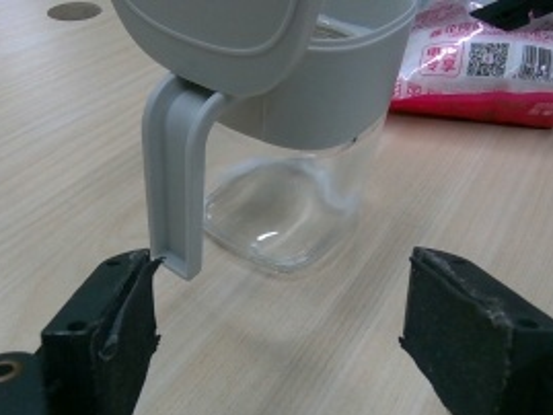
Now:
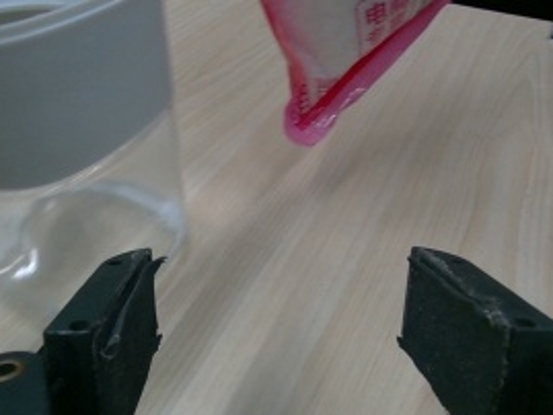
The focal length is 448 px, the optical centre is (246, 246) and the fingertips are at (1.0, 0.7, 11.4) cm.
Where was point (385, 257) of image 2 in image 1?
[521, 245]
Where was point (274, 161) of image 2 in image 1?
[417, 161]
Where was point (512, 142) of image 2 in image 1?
out of view
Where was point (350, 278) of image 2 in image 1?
[493, 259]
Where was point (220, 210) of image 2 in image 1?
[377, 195]
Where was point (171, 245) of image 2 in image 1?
[341, 220]
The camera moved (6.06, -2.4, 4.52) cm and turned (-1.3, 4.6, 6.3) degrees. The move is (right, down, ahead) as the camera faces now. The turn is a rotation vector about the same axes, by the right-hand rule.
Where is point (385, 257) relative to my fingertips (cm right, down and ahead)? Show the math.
Same point in image 1: (521, 245)
Lens distortion: small
Without the rotation = (521, 245) rotated by (1.3, -4.6, -6.3) degrees = (472, 208)
Shift in x = 472 - 385 = 87 px
Pixels from centre = 472 - 246 = 226 px
Depth = (focal length · move right - pixels from centre · move ahead) / shift = (448 · 6.06 - 226 · 4.52) / 87 = (2714.88 - 1021.52) / 87 = 1693.36 / 87 = 19.5 cm
Right of the camera = (x - centre x) · depth / focal length = (385 - 246) · 19.5 / 448 = 6.1 cm
Down from the camera = (y - centre y) · depth / focal length = (257 - 246) · 19.5 / 448 = 0.5 cm
From the fingertips = (right, down, depth) - fingertips = (6.1, 0.5, 19.5) - (1.0, 0.7, 11.4) = (5.1, -0.2, 8.1) cm
Would closing now pinch that exact spot? no
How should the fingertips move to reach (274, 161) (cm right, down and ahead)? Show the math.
Same point in image 1: (417, 161)
Lens distortion: small
Without the rotation = (417, 161) rotated by (1.3, -4.6, -6.3) degrees = (367, 137)
Shift in x = 367 - 274 = 93 px
Pixels from centre = 367 - 246 = 121 px
Depth = (focal length · move right - pixels from centre · move ahead) / shift = (448 · 6.06 - 121 · 4.52) / 93 = (2714.88 - 546.92) / 93 = 2167.96 / 93 = 23.3 cm
Right of the camera = (x - centre x) · depth / focal length = (274 - 246) · 23.3 / 448 = 1.5 cm
Down from the camera = (y - centre y) · depth / focal length = (161 - 246) · 23.3 / 448 = -4.4 cm
From the fingertips = (right, down, depth) - fingertips = (1.5, -4.4, 23.3) - (1.0, 0.7, 11.4) = (0.5, -5.1, 11.9) cm
Would closing now pinch that exact spot? no
